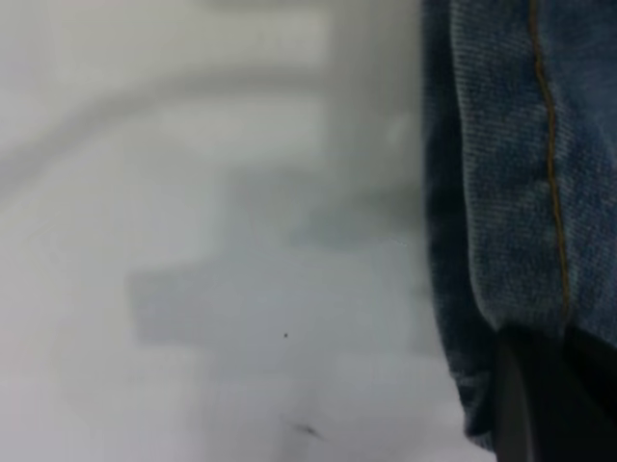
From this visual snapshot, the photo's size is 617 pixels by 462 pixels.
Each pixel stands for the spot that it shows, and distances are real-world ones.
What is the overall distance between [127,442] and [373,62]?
0.113 metres

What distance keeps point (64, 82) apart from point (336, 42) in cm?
6.0

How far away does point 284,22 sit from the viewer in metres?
0.121

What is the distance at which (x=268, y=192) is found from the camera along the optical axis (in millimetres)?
136

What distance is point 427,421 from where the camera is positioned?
15.1 cm

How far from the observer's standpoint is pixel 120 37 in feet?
0.413

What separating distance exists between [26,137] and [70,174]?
0.040 feet

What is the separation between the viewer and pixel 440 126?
0.421ft

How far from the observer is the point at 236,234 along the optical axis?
13.9 cm

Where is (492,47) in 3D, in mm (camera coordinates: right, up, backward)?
(35, 38, -118)

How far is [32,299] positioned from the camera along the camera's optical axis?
0.142 m

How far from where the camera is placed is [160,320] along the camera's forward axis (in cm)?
14.7

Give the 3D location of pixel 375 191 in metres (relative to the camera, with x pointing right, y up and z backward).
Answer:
(0.014, 0.011, -0.135)

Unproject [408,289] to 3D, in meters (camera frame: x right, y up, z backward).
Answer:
(0.023, -0.013, -0.143)

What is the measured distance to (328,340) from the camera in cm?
14.4

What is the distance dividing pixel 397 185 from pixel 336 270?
25 millimetres

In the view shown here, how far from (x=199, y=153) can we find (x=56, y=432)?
0.083m

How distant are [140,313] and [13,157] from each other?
46 millimetres
